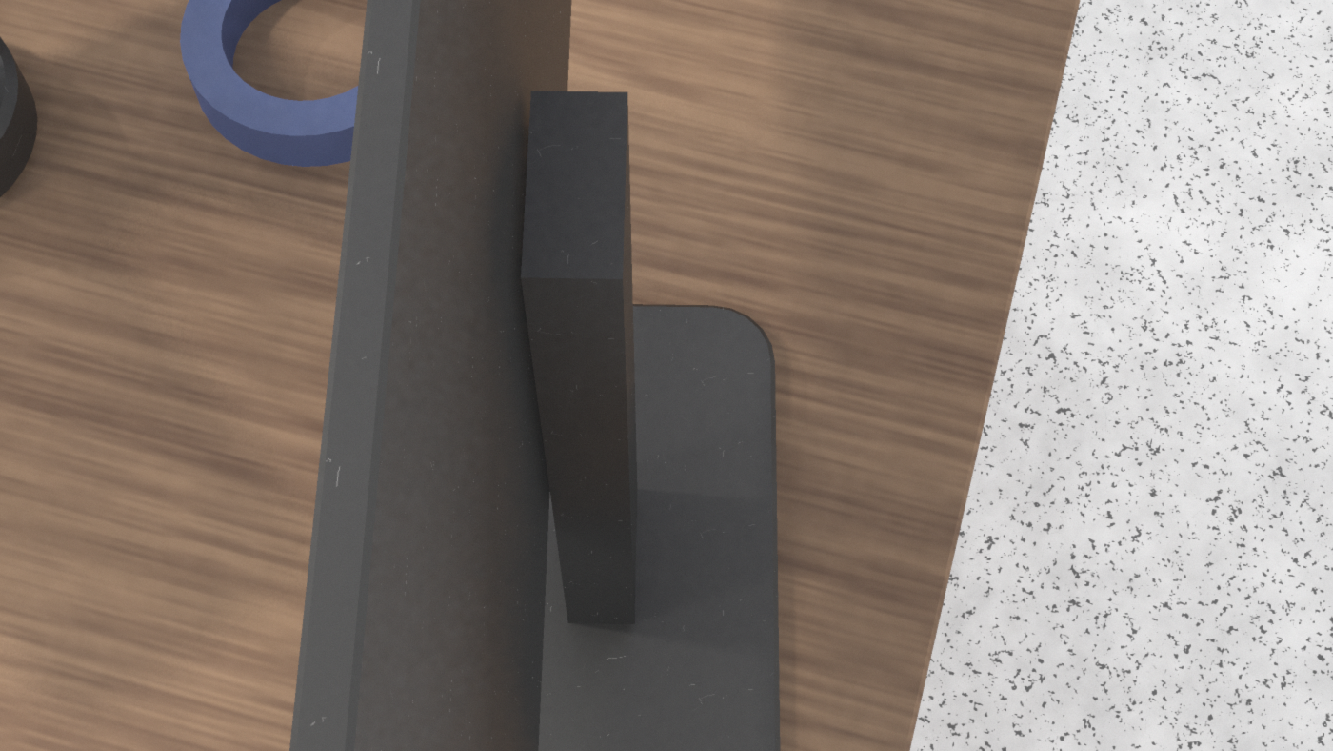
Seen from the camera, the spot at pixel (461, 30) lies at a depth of 33.2 cm.
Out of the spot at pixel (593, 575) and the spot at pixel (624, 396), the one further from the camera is the spot at pixel (593, 575).
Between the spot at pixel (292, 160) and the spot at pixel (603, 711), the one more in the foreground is the spot at pixel (603, 711).
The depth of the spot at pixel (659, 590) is 70.2 cm.
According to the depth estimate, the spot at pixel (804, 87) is 81.5 cm from the camera.
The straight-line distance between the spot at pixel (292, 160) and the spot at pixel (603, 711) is 27.8 cm.
